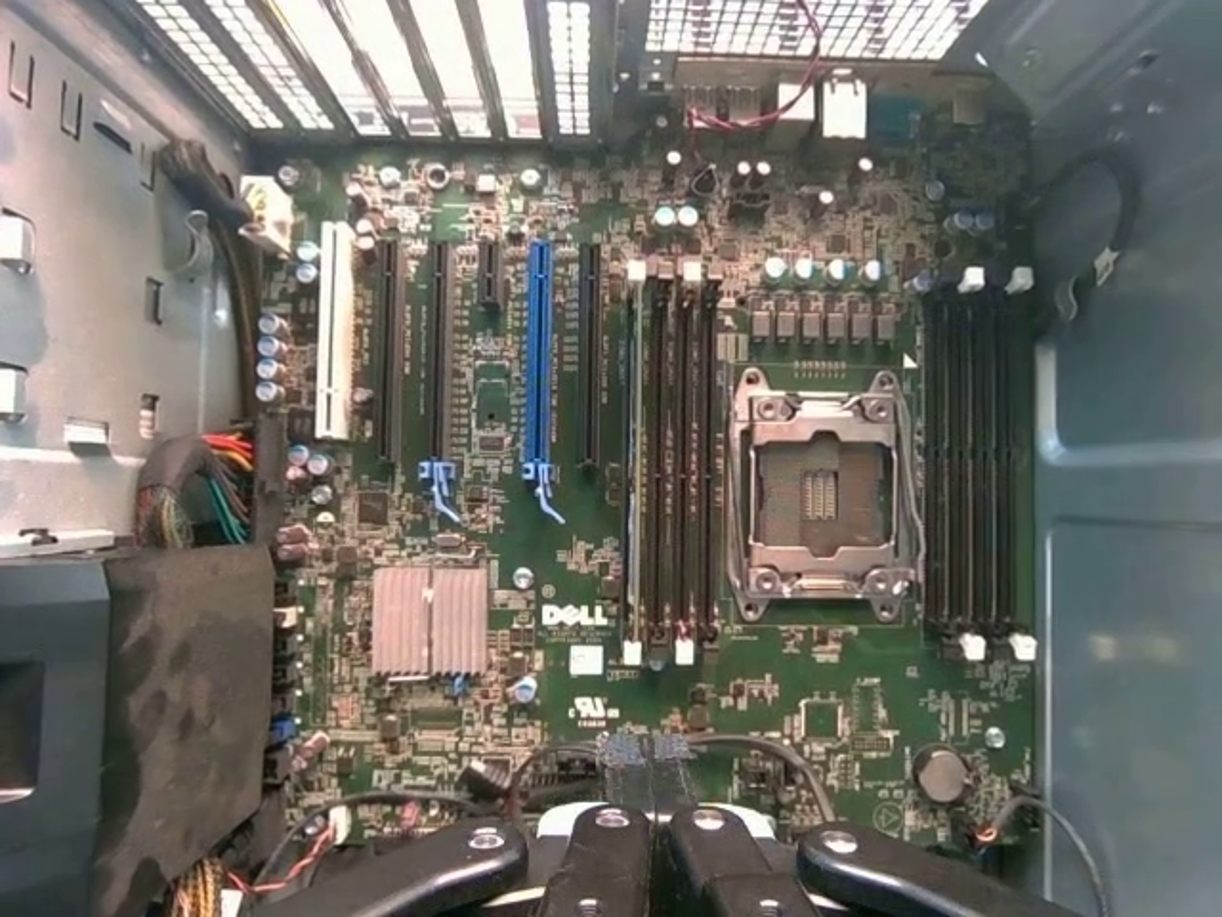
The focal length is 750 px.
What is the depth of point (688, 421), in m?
0.309
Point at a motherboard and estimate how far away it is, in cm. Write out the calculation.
Position in the image: (655, 440)
Endpoints: (286, 483), (1023, 472)
Span in pixels = sqrt((1023 - 286)^2 + (483 - 472)^2) = 737 px
Real span ≈ 30.2 cm
Distance from the camera = focal length * real span / span in pixels = 750 * 30.2 / 737 = 30.7 cm
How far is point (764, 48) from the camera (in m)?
0.276
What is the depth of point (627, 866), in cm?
9.3
